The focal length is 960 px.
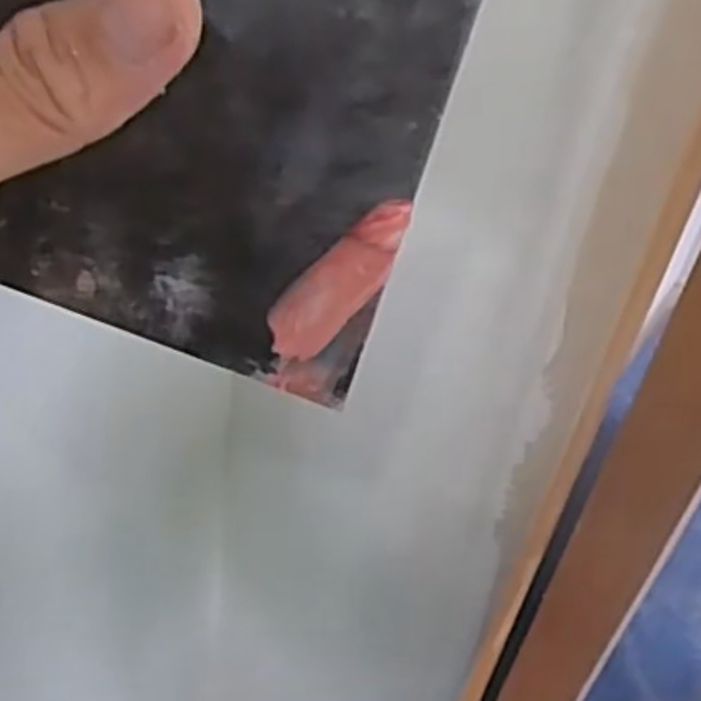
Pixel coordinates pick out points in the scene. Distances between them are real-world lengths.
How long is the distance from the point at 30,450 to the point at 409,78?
0.20 m

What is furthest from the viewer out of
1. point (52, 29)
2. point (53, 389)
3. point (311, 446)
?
point (311, 446)

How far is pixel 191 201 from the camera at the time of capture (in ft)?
0.64

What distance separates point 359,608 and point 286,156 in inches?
13.13

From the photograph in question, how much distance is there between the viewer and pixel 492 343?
1.126 ft

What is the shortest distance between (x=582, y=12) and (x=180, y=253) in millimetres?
141

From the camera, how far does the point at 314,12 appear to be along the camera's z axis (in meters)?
0.17

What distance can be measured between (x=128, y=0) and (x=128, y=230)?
5.1cm

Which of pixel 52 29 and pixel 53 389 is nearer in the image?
pixel 52 29

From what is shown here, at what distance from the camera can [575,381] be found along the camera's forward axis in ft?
1.10

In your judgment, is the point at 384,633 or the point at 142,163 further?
the point at 384,633

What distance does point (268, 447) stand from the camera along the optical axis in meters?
0.44

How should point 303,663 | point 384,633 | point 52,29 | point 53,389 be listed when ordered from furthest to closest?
point 303,663, point 384,633, point 53,389, point 52,29

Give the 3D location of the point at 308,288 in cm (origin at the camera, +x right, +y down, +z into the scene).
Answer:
(-0.9, -1.3, 20.4)

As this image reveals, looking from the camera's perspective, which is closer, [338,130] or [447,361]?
[338,130]

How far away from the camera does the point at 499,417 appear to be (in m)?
0.36

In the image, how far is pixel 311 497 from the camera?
1.452ft

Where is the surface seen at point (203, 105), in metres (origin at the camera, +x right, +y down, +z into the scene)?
(-0.027, -0.045, 0.182)

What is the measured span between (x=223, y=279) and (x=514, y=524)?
21.6 centimetres

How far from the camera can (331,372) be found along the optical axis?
0.716ft

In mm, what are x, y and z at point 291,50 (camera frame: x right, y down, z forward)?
(-11, -52, 176)

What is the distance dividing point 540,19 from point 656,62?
0.112 ft

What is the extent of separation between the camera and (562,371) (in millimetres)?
336
